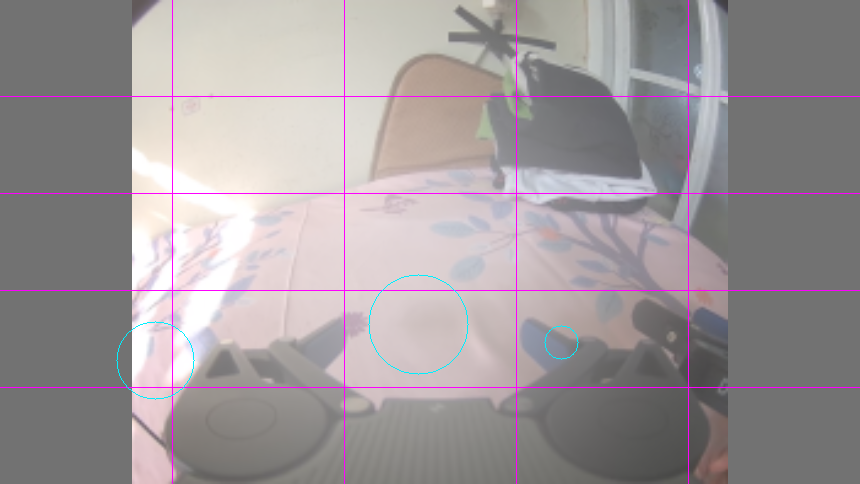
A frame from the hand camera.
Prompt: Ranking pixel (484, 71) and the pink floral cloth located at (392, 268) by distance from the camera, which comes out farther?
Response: Pixel (484, 71) sits farther back.

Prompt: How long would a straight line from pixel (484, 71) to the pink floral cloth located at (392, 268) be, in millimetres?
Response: I'd say 361 mm.

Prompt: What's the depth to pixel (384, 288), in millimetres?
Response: I'd say 228 mm.

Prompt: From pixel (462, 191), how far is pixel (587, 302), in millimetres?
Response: Roughly 227 mm.

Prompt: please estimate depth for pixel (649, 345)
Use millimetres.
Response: I'd estimate 72 mm.

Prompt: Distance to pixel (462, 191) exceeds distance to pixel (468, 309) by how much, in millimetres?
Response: 162 mm more distance.

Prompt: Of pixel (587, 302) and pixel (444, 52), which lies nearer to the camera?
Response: Pixel (587, 302) is closest.

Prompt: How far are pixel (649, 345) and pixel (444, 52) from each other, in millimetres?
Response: About 451 mm, straight-line.

